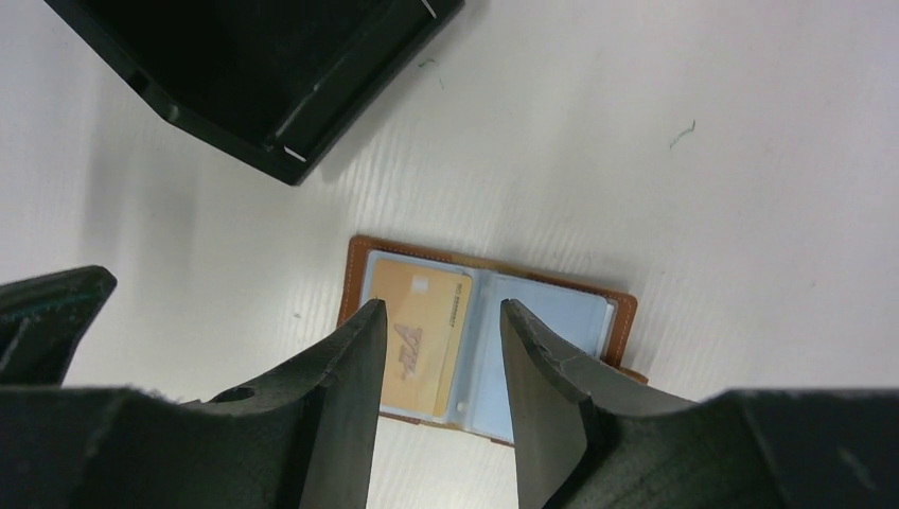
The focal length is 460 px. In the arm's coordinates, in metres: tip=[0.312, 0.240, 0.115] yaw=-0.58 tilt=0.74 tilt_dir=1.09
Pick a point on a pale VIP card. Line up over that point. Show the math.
Pale VIP card: pixel (425, 292)
Spot straight below the gripper: (461, 258)
Gap right in the picture ≈ -0.020 m
Gap up in the picture ≈ -0.018 m
Picture right, in the arm's axes = (cos(yaw), sin(yaw)) = (cos(-0.58), sin(-0.58)) = (0.836, -0.548)
Picture up, in the arm's axes = (-sin(yaw), cos(yaw)) = (0.548, 0.836)
Move = gap right × picture right + gap up × picture up = -0.020 × (0.836, -0.548) + (-0.018) × (0.548, 0.836) = (-0.027, -0.004) m
Target = tip + move = (0.312, 0.240) + (-0.027, -0.004) = (0.285, 0.236) m
Distance to move = √((-0.027)² + (-0.004)²) = 0.027 m
Already lined up (within 0.02 m)? 0.027 ≥ 0.02, so no
